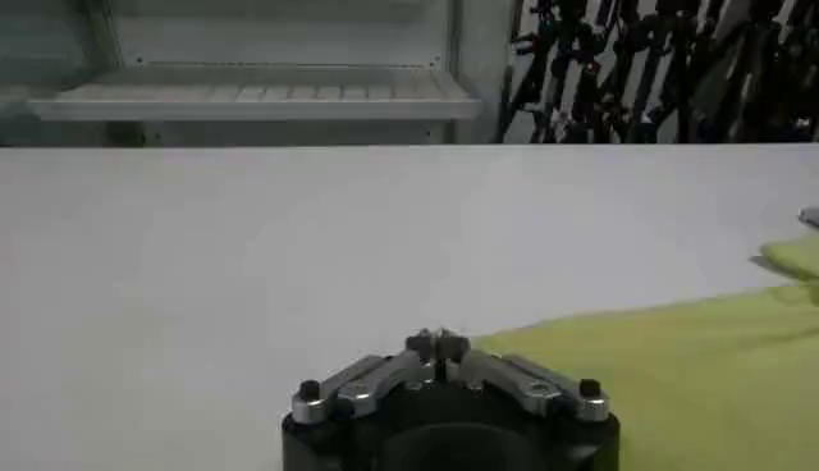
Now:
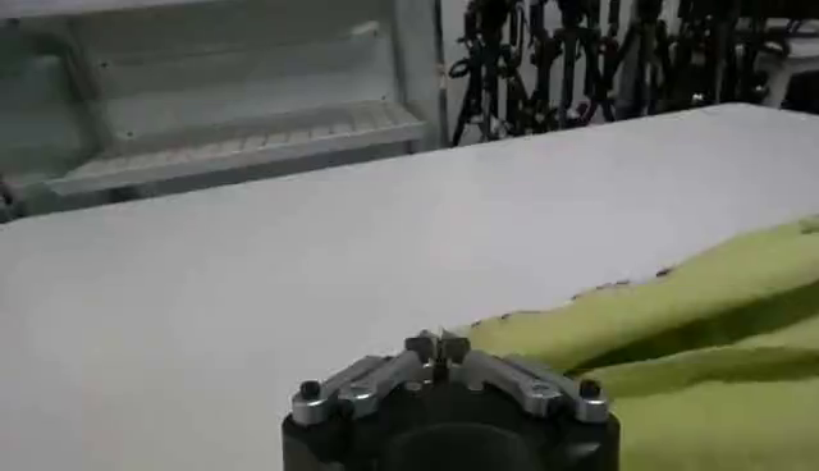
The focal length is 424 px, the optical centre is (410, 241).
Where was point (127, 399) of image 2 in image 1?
out of view
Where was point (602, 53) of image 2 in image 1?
[690, 52]
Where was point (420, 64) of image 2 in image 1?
[485, 31]
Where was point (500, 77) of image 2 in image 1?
[575, 62]
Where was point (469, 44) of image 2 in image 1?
[540, 16]
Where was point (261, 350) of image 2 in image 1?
out of view
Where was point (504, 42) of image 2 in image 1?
[586, 21]
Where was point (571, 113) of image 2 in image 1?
[643, 116]
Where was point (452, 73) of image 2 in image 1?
[516, 49]
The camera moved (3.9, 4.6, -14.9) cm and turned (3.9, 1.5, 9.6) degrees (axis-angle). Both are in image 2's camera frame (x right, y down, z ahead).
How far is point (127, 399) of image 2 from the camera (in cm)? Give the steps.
Match in image 1: out of view, so can't triangulate
Depth ≈ 26.5 cm
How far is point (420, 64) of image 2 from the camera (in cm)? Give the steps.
Match in image 1: (485, 31)
Lens distortion: small
Corrected for the turn = (485, 31) rotated by (-3.9, -1.5, -9.6) degrees = (439, 58)
Disparity in x = 439 - 420 = 19 px
Pixels from centre = 439 - 410 = 29 px
Depth = (focal length · move right - pixels from centre · move ahead) / disparity = (424 · 3.9 - 29 · (-14.9)) / 19 = (1653.6 - (-432.1)) / 19 = 2085.7 / 19 = 109.8 cm
